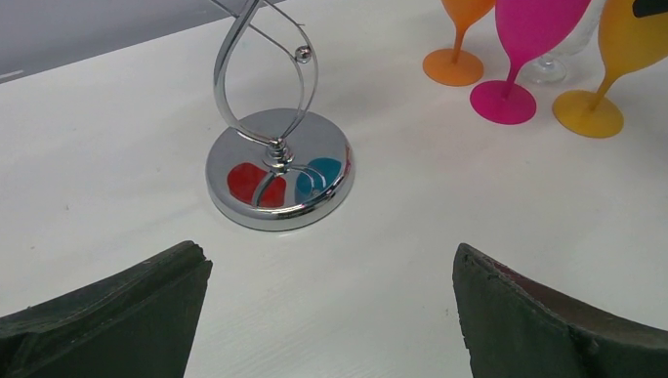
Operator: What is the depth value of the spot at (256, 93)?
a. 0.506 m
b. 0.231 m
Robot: a. 0.506 m
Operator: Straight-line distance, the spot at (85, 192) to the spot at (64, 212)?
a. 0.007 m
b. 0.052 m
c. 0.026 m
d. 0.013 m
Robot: c. 0.026 m
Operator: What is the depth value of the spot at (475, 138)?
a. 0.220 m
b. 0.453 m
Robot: b. 0.453 m
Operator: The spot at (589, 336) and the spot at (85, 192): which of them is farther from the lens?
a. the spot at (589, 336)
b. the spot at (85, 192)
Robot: b. the spot at (85, 192)
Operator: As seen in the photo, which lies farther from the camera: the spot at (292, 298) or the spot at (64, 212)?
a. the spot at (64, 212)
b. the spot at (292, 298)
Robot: a. the spot at (64, 212)
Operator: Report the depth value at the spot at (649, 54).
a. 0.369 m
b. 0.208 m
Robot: a. 0.369 m
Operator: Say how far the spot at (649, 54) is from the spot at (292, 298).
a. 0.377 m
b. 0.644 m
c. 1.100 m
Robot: a. 0.377 m
